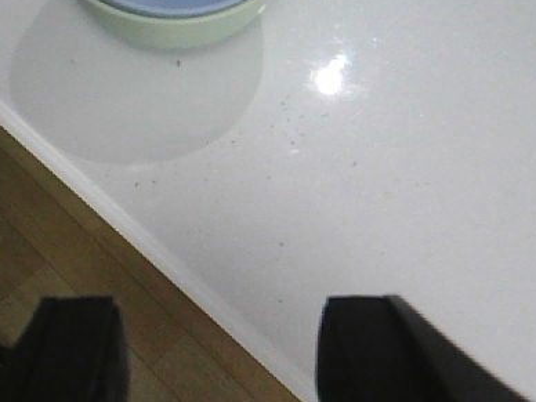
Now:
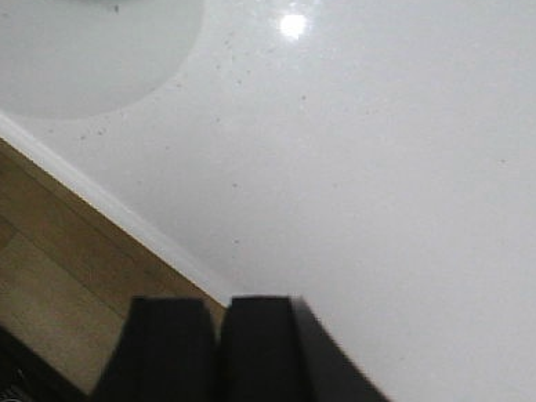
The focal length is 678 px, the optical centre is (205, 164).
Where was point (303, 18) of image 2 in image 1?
[358, 86]
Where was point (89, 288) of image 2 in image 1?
hidden
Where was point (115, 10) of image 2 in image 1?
[177, 64]
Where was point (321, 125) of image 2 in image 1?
[369, 192]
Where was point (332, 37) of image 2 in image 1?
[385, 108]
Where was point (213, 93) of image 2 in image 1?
[265, 152]
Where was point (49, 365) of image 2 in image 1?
hidden
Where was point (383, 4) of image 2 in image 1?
[437, 80]
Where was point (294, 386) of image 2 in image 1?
on the gripper
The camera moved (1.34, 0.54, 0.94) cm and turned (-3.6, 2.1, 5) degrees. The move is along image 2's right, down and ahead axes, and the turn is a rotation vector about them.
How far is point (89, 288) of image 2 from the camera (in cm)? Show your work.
Same point in image 1: hidden, so can't triangulate
Estimated depth ≈ 109.6 cm
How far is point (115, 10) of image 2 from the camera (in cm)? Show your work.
Same point in image 1: (177, 64)
Lens distortion: small
With the camera's turn undone = (177, 64) rotated by (3.6, -2.1, -5) degrees = (141, 24)
Parallax in x = 141 - 115 = 26 px
Pixels from centre = 141 - 205 = -64 px
Depth = (focal length · move right - pixels from centre · move ahead) / parallax = (678 · 1.34 - (-64) · 0.94) / 26 = (908.52 - (-60.16)) / 26 = 968.68 / 26 = 37.3 cm
